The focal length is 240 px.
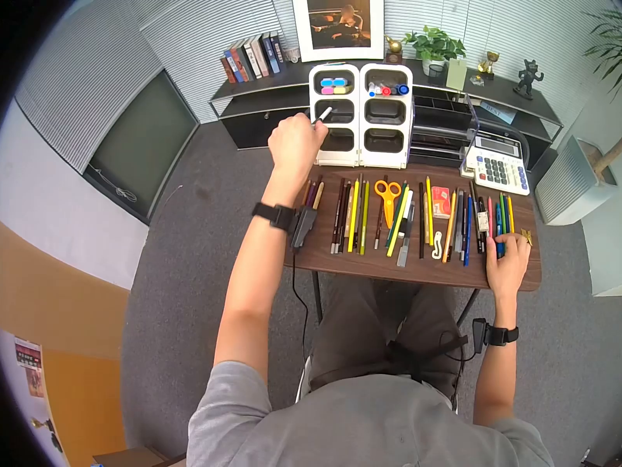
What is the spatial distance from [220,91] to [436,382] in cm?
174.8

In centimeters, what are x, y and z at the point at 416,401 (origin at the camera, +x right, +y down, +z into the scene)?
(16.0, 27.2, 28.5)

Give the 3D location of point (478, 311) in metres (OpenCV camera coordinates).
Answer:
(0.814, 0.384, 0.914)

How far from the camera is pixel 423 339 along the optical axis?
48.7cm

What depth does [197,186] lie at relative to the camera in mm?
1687

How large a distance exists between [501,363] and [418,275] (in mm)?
240

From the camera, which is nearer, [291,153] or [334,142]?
[291,153]

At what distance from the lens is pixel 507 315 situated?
30.3cm

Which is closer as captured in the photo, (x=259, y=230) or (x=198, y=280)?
(x=259, y=230)

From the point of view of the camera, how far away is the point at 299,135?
0.345 metres

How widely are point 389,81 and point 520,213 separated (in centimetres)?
43.8

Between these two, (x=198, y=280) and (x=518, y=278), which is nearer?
(x=518, y=278)

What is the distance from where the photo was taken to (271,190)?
0.354 metres

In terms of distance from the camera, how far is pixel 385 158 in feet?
1.588

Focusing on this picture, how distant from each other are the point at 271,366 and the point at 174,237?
1.105 metres

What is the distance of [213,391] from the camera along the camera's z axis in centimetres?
21.0

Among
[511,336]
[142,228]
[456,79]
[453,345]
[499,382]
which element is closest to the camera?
[499,382]

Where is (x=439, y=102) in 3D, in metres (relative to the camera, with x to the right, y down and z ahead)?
(0.789, -0.870, 1.211)

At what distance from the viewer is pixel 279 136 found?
35.1 centimetres

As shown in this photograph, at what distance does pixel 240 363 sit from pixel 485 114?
1.601 m

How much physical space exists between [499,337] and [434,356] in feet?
0.612

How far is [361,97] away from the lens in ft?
1.356

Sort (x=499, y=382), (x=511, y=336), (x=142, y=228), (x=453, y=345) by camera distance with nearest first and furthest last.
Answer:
(x=499, y=382)
(x=511, y=336)
(x=453, y=345)
(x=142, y=228)
